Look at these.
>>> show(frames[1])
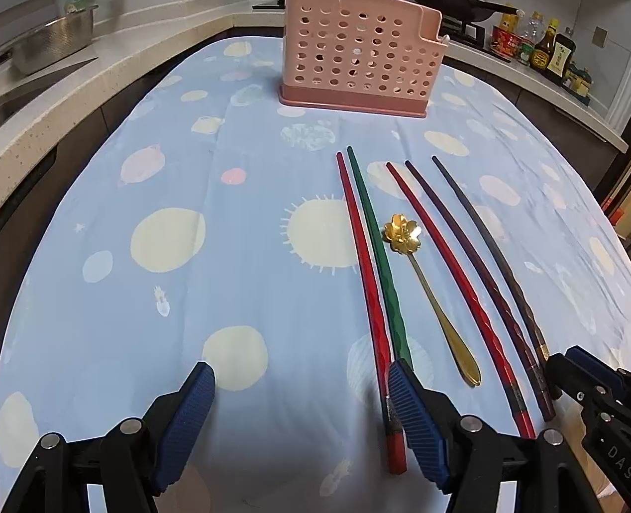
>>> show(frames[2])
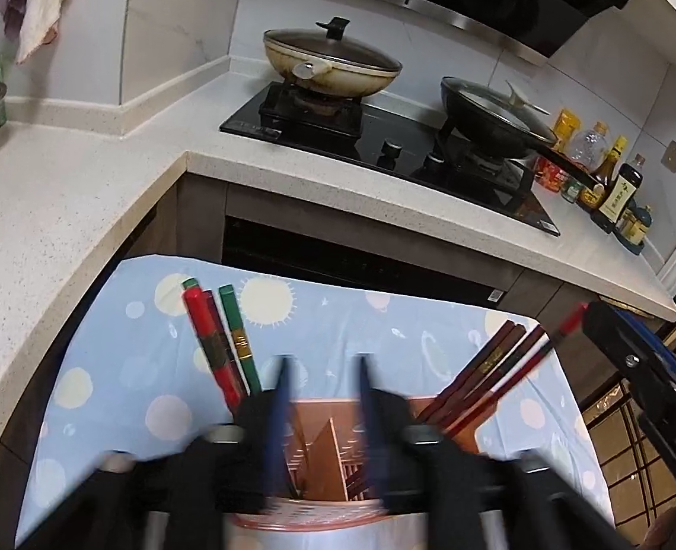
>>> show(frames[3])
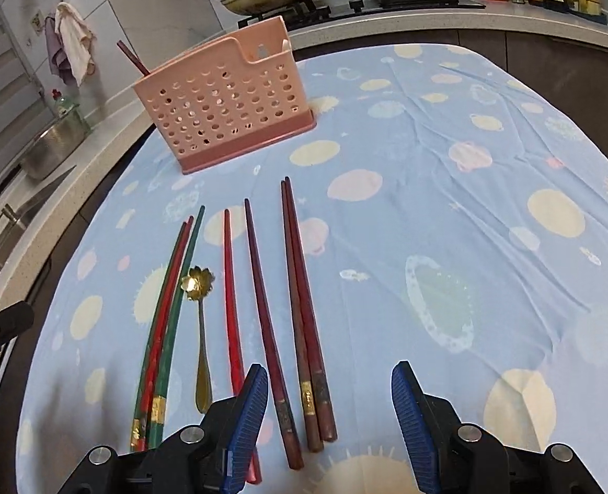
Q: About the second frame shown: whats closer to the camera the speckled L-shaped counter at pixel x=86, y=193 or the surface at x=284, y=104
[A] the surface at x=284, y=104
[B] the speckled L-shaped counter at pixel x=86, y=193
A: [B] the speckled L-shaped counter at pixel x=86, y=193
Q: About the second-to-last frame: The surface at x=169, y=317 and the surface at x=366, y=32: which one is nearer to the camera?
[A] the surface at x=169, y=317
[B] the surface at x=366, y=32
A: [A] the surface at x=169, y=317
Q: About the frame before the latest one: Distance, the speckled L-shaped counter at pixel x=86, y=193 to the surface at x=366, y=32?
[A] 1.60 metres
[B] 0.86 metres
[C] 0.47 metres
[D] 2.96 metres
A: [B] 0.86 metres
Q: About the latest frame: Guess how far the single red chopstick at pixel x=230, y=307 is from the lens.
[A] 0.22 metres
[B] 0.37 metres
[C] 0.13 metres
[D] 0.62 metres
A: [A] 0.22 metres
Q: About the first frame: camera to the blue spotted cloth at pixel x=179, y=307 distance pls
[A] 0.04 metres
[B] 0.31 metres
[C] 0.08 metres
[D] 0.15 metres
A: [D] 0.15 metres
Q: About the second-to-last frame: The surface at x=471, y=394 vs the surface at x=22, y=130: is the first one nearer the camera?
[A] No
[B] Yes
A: [B] Yes
